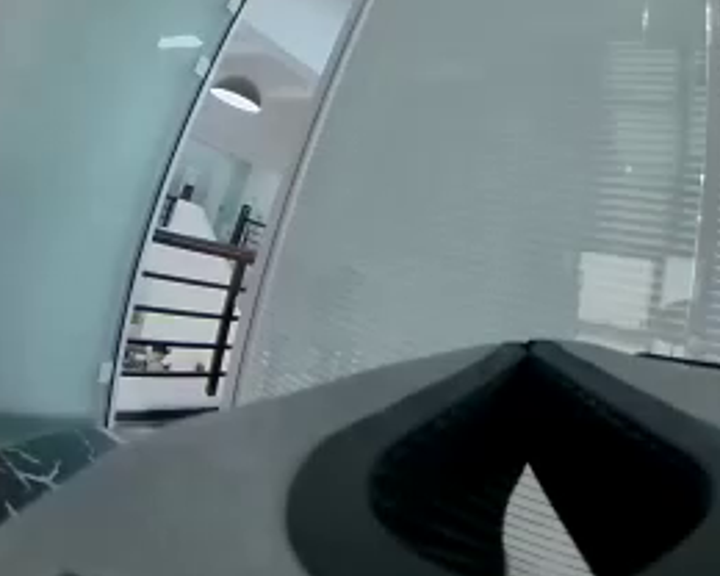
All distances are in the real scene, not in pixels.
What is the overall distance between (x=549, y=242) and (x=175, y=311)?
2.355 metres

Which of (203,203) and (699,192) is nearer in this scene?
(699,192)

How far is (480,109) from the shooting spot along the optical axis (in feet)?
3.041

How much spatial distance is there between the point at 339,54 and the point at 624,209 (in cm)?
105.8

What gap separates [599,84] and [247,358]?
124.0 centimetres

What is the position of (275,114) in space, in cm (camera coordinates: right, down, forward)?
(-66.6, -119.6, 298.8)

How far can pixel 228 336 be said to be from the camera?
2.973 m

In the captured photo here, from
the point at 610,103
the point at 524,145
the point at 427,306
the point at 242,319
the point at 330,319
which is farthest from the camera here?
the point at 242,319

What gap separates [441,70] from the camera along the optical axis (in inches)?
39.93

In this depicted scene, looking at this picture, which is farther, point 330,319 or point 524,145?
point 330,319

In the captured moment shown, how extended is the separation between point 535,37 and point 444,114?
0.314 metres

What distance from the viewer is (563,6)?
2.573ft

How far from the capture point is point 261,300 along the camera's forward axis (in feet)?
4.449

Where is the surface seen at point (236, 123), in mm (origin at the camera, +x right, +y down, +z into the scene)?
(-915, -1087, 2922)

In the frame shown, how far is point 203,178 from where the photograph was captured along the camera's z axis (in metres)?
2.846

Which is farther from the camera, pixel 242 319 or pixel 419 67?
pixel 242 319

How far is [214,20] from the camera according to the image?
1.891m

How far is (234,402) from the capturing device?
139.9 centimetres

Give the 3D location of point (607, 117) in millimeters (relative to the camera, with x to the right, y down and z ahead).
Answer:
(507, -343, 717)

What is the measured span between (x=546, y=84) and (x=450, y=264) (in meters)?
0.484

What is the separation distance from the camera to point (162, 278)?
249.6cm

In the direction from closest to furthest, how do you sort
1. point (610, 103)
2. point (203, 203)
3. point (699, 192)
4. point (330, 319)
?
point (699, 192), point (610, 103), point (330, 319), point (203, 203)

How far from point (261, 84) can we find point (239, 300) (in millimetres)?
1511
